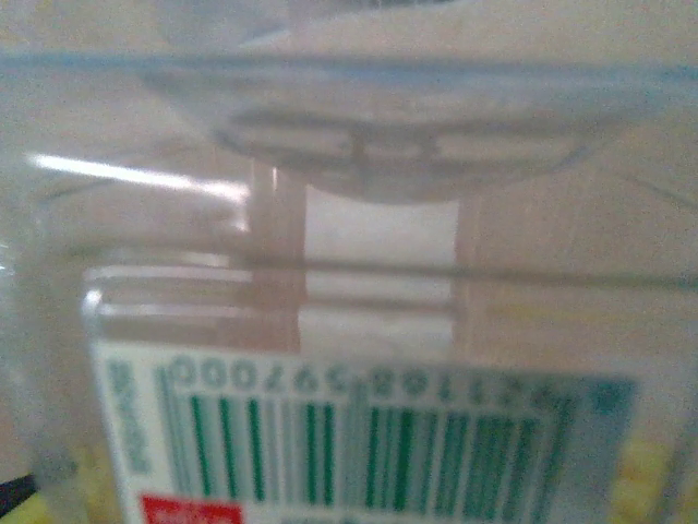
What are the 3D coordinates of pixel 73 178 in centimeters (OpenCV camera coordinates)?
(-27.9, -8.9, 42.6)

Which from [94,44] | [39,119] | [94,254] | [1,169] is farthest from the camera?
[94,44]

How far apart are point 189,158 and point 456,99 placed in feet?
0.94

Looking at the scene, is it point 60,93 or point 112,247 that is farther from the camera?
point 60,93

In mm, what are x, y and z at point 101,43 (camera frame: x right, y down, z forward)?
(-289, -260, 492)

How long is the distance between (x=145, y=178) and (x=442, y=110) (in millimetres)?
315

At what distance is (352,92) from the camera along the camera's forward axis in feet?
1.54

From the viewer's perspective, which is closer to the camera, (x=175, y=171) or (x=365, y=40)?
(x=175, y=171)

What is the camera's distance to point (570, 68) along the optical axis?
450 mm

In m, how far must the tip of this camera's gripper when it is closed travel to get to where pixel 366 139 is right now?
0.40

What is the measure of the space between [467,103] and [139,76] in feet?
1.19

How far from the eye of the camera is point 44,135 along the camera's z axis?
452mm

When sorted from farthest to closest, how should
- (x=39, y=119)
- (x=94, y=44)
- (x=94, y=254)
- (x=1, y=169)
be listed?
1. (x=94, y=44)
2. (x=39, y=119)
3. (x=1, y=169)
4. (x=94, y=254)

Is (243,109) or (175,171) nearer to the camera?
(175,171)

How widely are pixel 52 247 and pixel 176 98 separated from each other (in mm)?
198

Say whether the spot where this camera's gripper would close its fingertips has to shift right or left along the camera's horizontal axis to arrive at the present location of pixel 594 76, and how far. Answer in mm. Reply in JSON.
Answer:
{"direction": "right", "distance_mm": 257}

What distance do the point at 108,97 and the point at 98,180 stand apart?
0.11 m

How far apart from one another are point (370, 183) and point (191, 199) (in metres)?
0.18

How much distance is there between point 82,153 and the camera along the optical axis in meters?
0.44

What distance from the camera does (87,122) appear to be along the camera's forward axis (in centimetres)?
45.7

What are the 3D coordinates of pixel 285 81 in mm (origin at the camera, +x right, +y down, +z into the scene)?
(-72, -203, 467)

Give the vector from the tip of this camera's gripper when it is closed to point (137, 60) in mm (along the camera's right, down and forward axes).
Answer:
(-237, -262, 375)

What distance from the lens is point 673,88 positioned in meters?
0.44

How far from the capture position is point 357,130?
0.46m

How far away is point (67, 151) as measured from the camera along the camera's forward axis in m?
0.44

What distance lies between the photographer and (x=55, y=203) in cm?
41.1
